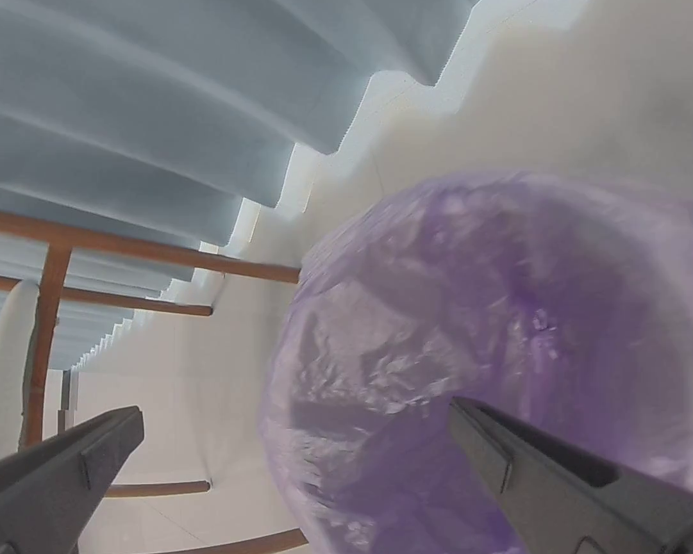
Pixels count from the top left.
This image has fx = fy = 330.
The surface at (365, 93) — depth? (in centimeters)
The camera is 52.0 cm from the surface at (365, 93).

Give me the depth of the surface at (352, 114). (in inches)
Roughly 19.7 in from the viewpoint.

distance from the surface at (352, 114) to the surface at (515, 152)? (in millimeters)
Roughly 261 mm.

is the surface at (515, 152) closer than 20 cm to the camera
no

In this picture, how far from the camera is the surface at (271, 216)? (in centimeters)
I'd say 69.5 cm.

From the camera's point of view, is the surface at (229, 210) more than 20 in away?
yes

